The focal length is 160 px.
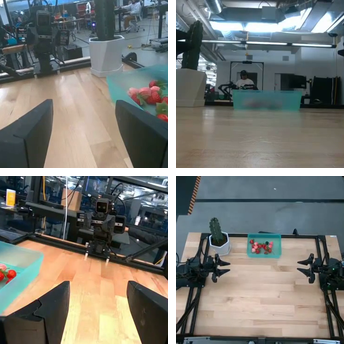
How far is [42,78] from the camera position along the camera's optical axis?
707 mm

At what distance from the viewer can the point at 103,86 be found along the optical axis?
1.829 feet

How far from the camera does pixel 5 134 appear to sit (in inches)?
2.33

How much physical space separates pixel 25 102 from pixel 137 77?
1.196 feet

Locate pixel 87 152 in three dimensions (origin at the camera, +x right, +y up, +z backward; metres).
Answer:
(0.007, -0.128, -0.298)

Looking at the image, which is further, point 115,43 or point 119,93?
point 115,43

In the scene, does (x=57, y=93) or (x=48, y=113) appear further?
(x=57, y=93)

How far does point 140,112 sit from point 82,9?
4824 mm

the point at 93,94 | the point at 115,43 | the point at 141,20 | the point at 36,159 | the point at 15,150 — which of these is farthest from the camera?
the point at 141,20

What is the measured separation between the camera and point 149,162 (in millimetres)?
72

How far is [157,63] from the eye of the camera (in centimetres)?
305.4

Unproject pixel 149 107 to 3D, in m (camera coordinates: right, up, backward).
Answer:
(0.162, -0.059, -0.411)

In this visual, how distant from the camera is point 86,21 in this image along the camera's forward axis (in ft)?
15.000

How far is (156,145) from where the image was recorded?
0.067 meters

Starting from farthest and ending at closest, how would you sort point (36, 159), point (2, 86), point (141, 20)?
point (141, 20) → point (2, 86) → point (36, 159)

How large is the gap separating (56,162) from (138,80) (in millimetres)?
327

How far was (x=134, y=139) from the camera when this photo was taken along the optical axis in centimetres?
8.3

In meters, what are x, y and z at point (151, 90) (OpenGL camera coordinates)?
(0.175, -0.018, -0.428)

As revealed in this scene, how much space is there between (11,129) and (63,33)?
0.547 meters

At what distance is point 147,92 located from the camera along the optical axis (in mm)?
424

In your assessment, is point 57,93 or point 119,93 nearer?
point 119,93

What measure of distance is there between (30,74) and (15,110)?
288mm

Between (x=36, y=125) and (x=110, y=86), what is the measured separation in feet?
1.291
